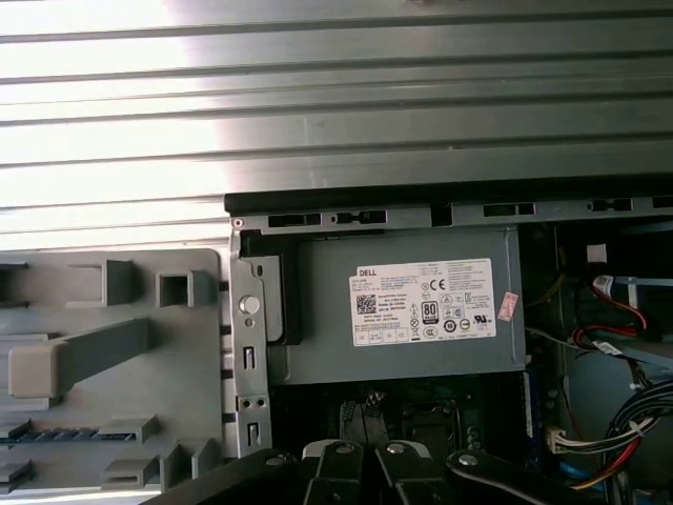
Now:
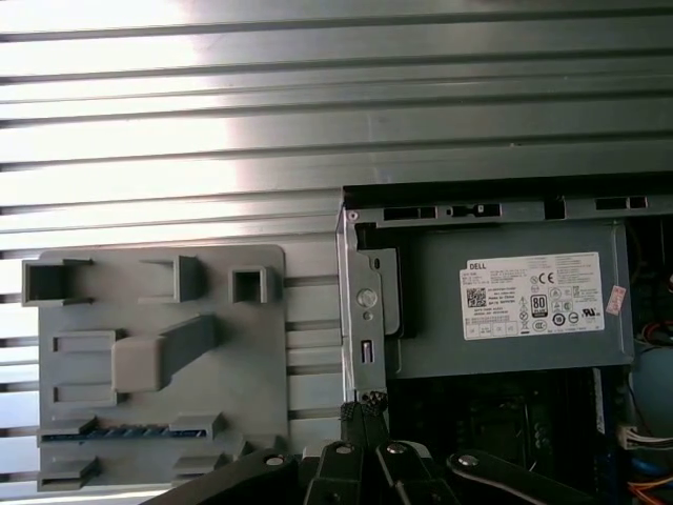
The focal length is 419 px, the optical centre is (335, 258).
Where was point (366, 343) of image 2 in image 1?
[248, 349]
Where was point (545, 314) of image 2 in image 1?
[436, 320]
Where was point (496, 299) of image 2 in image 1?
[387, 305]
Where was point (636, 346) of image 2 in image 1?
[570, 351]
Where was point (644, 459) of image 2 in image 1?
[571, 463]
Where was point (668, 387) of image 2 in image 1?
[603, 391]
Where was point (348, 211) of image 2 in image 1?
[233, 219]
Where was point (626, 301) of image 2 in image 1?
[518, 308]
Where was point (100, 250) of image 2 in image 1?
[38, 254]
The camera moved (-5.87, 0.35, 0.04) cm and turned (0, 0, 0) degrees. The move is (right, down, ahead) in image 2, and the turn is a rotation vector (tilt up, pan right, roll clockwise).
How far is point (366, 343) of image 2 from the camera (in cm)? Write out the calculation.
Match in image 1: (248, 349)
Lens distortion: small
Without the rotation = (248, 349) rotated by (0, 0, 0) degrees = (248, 349)
Shift in x = 248 − 366 = -118 px
Pixels from centre = 248 − 335 = -87 px
Depth = (focal length × move right − pixels from centre × move ahead) ÷ shift = (419 × (-5.87) − (-87) × 0.04) ÷ (-118) = (-2459.53 − (-3.48)) ÷ (-118) = -2456.05 ÷ (-118) = 20.8 cm
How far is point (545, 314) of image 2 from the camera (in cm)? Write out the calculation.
Match in image 1: (436, 320)
Lens distortion: small
Without the rotation = (436, 320) rotated by (0, 0, 0) degrees = (436, 320)
Shift in x = 436 − 545 = -109 px
Pixels from centre = 436 − 335 = 101 px
Depth = (focal length × move right − pixels from centre × move ahead) ÷ shift = (419 × (-5.87) − 101 × 0.04) ÷ (-109) = (-2459.53 − 4.04) ÷ (-109) = -2463.57 ÷ (-109) = 22.6 cm
